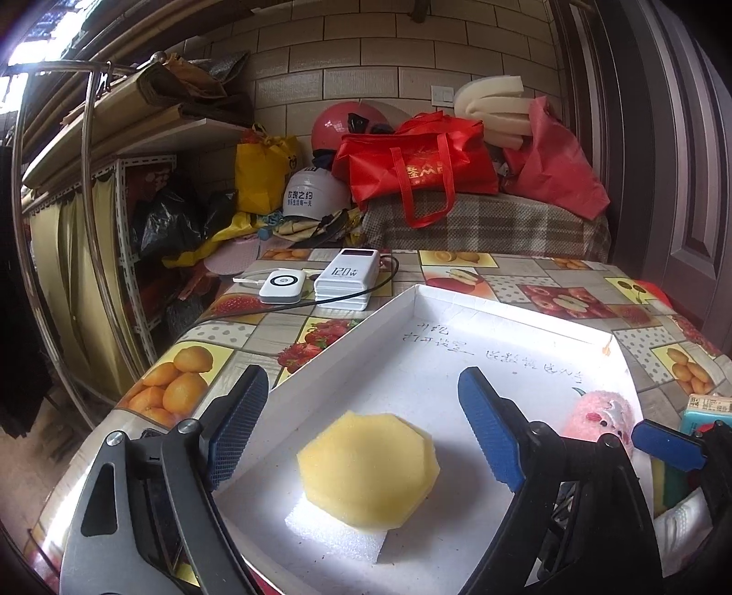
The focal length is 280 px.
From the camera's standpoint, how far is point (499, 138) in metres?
0.667

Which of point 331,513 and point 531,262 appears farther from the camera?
point 531,262

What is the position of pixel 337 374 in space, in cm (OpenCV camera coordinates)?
(-2.0, 6.1, 22.5)

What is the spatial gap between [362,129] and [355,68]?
1.269 feet

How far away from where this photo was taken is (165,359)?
24.8 centimetres

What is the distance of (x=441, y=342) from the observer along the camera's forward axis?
29.1 cm

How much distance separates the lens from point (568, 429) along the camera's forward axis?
0.439 feet

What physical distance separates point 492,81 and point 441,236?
0.494m

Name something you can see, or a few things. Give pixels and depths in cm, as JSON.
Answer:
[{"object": "yellow sponge", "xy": [368, 466], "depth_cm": 11.1}, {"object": "white tray", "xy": [503, 320], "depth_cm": 28.3}]

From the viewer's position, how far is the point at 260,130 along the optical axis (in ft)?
2.549

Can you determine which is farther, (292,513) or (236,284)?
(236,284)

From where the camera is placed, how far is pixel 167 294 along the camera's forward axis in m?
0.880

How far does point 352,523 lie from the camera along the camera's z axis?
0.092 metres

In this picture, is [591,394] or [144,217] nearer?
[591,394]

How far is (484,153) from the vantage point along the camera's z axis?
0.614m

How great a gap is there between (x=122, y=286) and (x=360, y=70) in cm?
112.4

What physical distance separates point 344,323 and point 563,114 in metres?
1.173

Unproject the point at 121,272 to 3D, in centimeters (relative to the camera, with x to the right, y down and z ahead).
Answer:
(-78.2, -8.8, 66.5)
